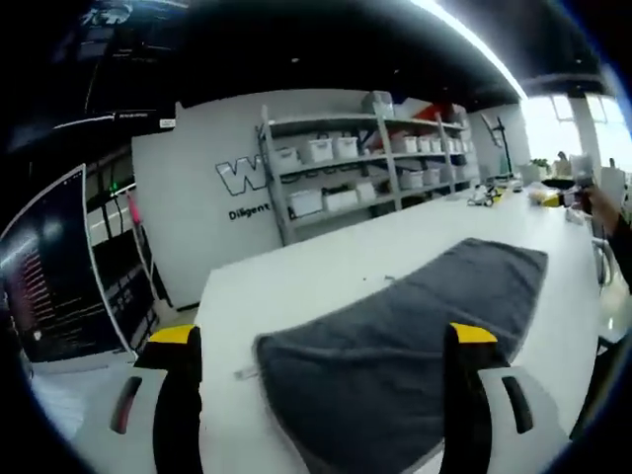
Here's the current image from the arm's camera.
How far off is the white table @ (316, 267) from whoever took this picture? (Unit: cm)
About 70.1 centimeters.

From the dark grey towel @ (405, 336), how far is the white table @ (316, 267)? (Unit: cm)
About 43.7 centimeters.

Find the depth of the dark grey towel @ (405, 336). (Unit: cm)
About 29.6 centimeters.

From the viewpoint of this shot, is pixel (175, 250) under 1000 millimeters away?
No.

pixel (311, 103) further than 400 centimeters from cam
No.

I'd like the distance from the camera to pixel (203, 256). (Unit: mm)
About 2338 millimeters.

